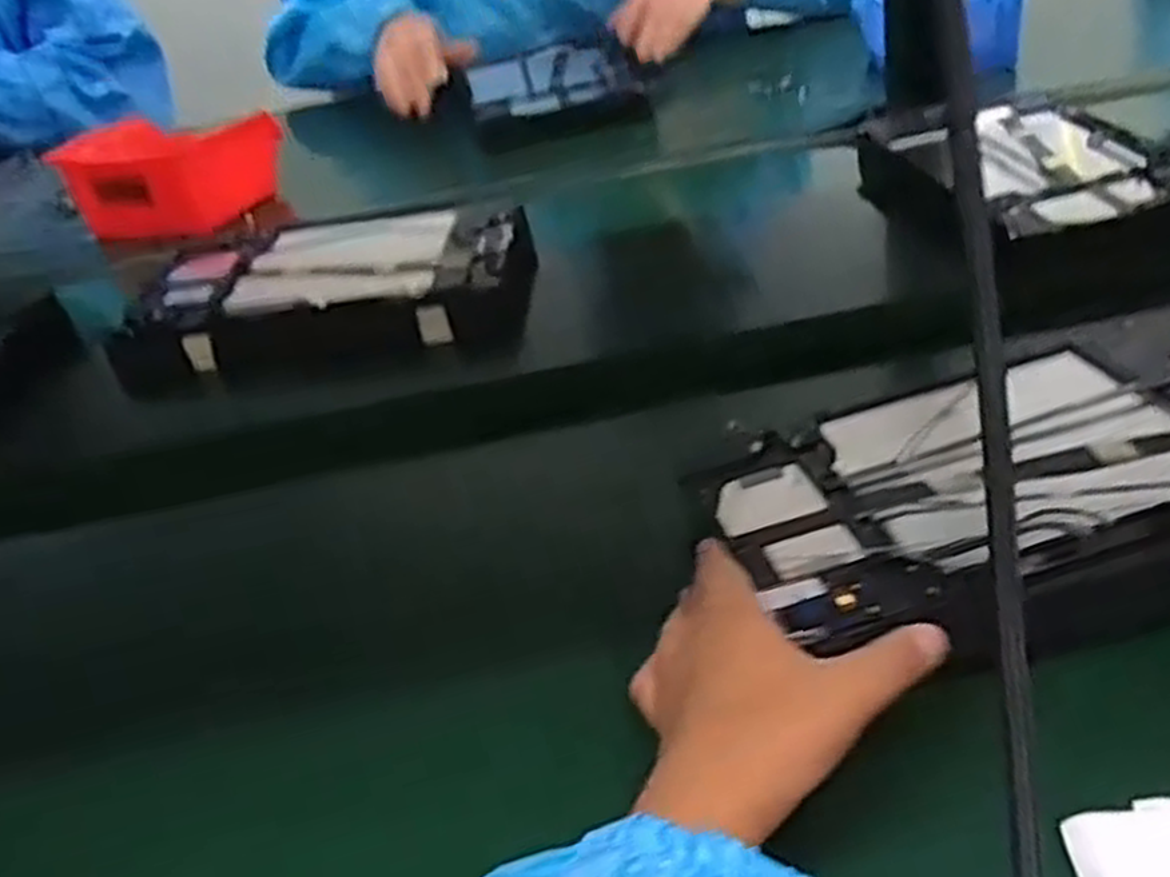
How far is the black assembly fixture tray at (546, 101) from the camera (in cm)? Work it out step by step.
Edge pixels: (470, 113), (646, 74)
Actual span ≈ 16.5 cm
Apparent span = √((646 − 470)² + (113 − 74)²) = 180 px
Focal length ≈ 1050 px
Distance = focal length × actual span ÷ apparent span = 1050 × 16.5 ÷ 180 = 96.2 cm
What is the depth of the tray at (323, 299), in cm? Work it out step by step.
Edge pixels: (111, 332), (536, 275)
Actual span ≈ 28.0 cm
Apparent span = √((536 − 111)² + (332 − 275)²) = 429 px
Distance = focal length × actual span ÷ apparent span = 1050 × 28.0 ÷ 429 = 68.5 cm
